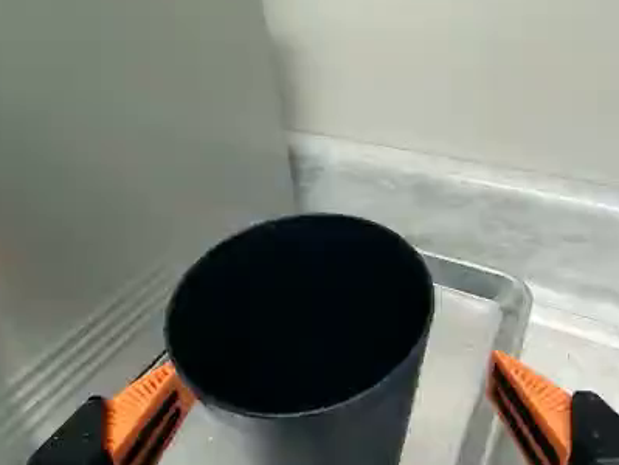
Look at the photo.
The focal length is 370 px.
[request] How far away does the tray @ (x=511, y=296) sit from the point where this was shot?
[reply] ~30.1cm
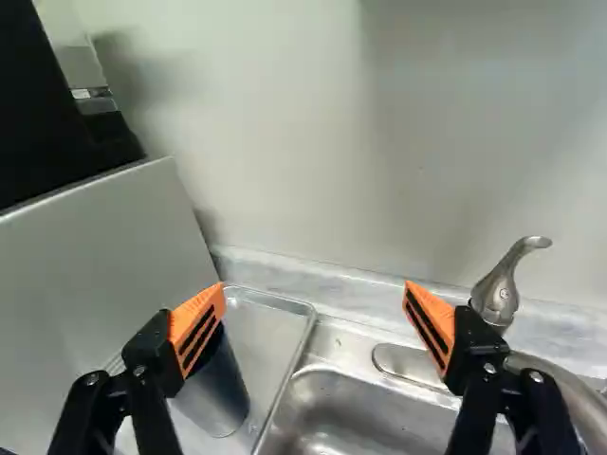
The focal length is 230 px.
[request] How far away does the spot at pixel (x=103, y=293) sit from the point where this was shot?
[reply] ~30.3cm
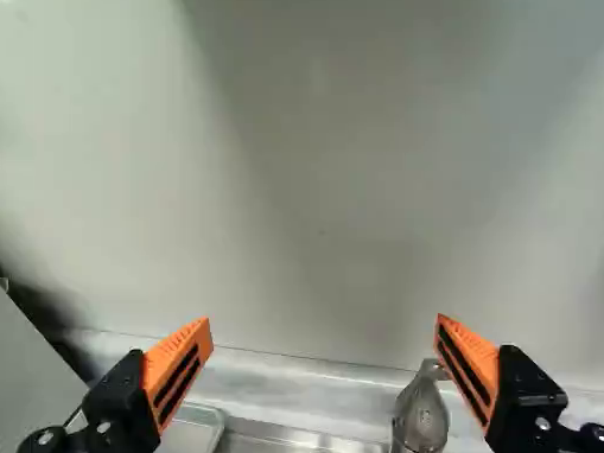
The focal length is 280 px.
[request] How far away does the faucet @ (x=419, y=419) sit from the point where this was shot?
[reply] ~21.3cm
